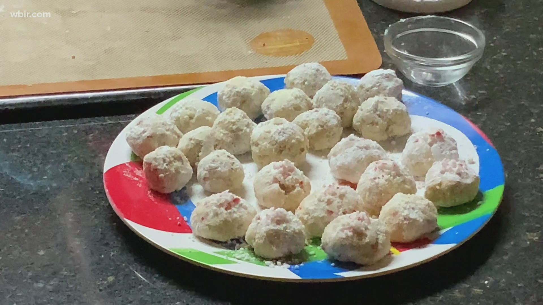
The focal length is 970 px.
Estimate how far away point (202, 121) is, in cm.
74.9
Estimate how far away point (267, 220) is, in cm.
61.6
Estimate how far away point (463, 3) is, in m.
0.992
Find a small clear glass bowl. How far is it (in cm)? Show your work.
Location: (433, 48)
Opposite edges: (384, 46), (482, 51)
Size in the image = sqrt((482 - 384)**2 + (51 - 46)**2) = 98 px
True size ~ 8.9 cm
Depth = focal length * true size / size in the image = 970 * 8.9 / 98 = 88.1 cm
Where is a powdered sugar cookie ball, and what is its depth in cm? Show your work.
Location: (355, 239)
Opposite edges: (322, 236), (390, 241)
Size in the image = sqrt((390 - 322)**2 + (241 - 236)**2) = 68 px
True size ~ 4.2 cm
Depth = focal length * true size / size in the image = 970 * 4.2 / 68 = 59.9 cm
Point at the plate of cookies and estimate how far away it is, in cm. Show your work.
Location: (305, 177)
Opposite edges: (103, 174), (502, 177)
Size in the image = sqrt((502 - 103)**2 + (177 - 174)**2) = 399 px
True size ~ 27.8 cm
Depth = focal length * true size / size in the image = 970 * 27.8 / 399 = 67.6 cm
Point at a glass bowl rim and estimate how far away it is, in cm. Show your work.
Location: (435, 60)
Opposite edges: (384, 41), (484, 48)
Size in the image = sqrt((484 - 384)**2 + (48 - 41)**2) = 100 px
True size ~ 8.5 cm
Depth = focal length * true size / size in the image = 970 * 8.5 / 100 = 82.5 cm
